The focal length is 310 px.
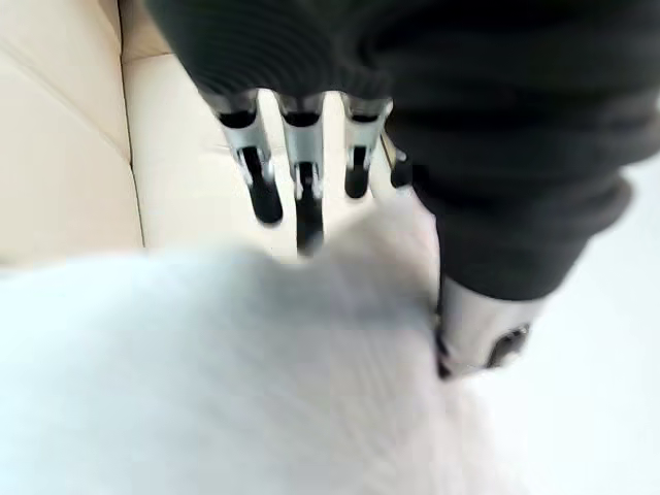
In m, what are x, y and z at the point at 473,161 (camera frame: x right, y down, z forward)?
(0.024, -0.016, 0.055)

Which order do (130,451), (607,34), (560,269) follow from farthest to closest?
1. (130,451)
2. (560,269)
3. (607,34)

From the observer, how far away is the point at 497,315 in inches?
2.95

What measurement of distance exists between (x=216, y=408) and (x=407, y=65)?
0.115 meters

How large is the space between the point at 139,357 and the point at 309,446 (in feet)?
0.228

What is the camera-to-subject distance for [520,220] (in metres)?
0.056

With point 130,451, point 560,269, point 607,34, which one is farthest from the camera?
point 130,451

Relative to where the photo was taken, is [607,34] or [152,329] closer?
[607,34]

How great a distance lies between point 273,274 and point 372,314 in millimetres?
43

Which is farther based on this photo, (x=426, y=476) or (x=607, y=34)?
(x=426, y=476)

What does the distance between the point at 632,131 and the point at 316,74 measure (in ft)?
0.194

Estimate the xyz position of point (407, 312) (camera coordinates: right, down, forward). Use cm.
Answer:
(2.4, 2.0, 10.7)

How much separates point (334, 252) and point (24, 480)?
11.9 centimetres

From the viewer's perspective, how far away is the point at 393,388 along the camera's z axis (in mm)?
105

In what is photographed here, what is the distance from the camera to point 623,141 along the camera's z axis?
5.1 centimetres

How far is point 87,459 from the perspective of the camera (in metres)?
0.098

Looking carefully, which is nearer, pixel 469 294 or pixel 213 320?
pixel 469 294

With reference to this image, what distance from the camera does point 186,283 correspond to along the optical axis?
128 millimetres

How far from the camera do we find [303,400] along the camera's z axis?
106mm

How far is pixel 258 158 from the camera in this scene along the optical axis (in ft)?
0.434

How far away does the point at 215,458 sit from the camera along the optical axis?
10.1 cm

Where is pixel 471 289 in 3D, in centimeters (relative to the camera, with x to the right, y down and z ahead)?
(3.0, 0.8, 7.1)

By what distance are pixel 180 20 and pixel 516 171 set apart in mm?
68
